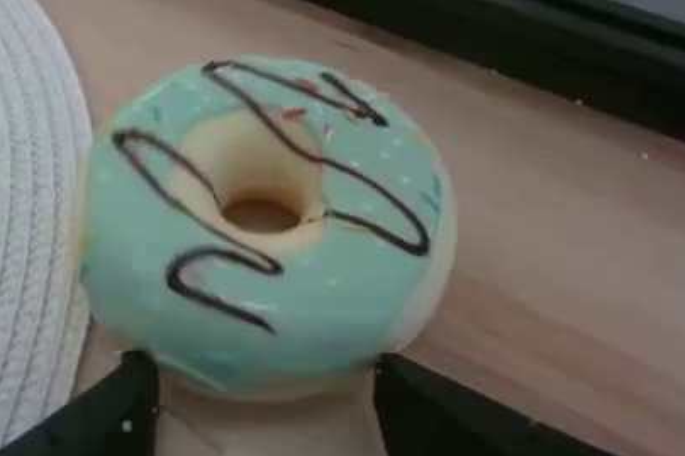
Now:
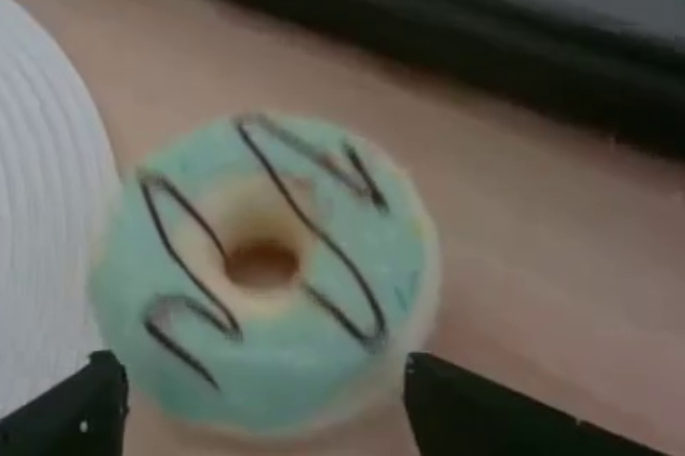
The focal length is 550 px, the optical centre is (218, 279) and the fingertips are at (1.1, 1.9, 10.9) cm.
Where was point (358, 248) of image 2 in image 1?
[372, 164]
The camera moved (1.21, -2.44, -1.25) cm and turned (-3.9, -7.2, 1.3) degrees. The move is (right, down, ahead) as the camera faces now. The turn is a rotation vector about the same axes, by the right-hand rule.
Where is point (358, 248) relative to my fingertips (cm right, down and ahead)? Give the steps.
Same point in image 1: (372, 164)
Lens distortion: small
With the camera's turn undone = (372, 164) rotated by (3.9, 7.2, -1.3) degrees = (450, 114)
Parallax in y = 114 - 248 = -134 px
Pixels from centre = 114 - 279 = -165 px
Depth = (focal length * move down - pixels from centre * move ahead) / parallax = (550 * (-2.44) - (-165) * (-1.25)) / (-134) = (-1342 - 206.25) / (-134) = -1548.25 / (-134) = 11.6 cm
Right of the camera = (x - centre x) * depth / focal length = (358 - 218) * 11.6 / 550 = 3.0 cm
Down from the camera = (y - centre y) * depth / focal length = (248 - 279) * 11.6 / 550 = -0.7 cm
From the fingertips = (right, down, depth) - fingertips = (3.0, -0.7, 11.6) - (1.1, 1.9, 10.9) = (1.9, -2.6, 0.7) cm
Between the fingers? no
